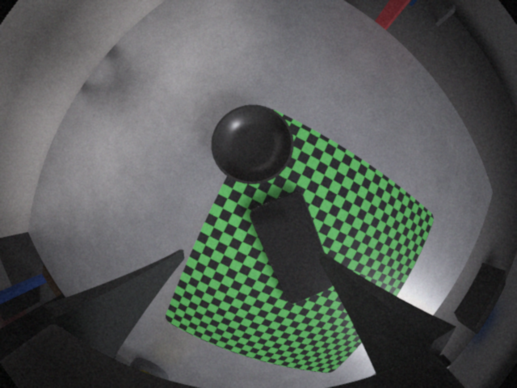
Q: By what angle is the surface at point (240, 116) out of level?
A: 54°
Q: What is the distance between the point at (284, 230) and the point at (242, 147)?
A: 0.113 m
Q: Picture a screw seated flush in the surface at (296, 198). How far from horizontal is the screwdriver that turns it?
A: 90°
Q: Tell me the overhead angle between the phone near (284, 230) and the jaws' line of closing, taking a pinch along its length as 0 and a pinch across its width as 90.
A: 67°
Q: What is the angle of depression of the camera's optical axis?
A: 88°
